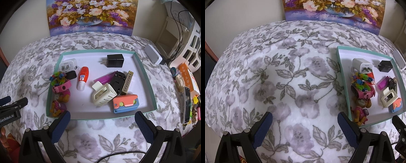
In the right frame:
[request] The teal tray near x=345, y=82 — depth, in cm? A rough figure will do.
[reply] Somewhere near 18 centimetres.
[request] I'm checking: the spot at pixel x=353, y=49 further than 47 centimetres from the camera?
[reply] No
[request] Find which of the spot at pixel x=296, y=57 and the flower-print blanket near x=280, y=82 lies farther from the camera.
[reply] I think the spot at pixel x=296, y=57.
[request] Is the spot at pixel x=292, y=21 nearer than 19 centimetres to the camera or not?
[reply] No
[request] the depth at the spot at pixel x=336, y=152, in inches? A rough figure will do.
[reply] 5 inches from the camera.
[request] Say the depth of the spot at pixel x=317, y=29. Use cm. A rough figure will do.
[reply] Looks like 33 centimetres.
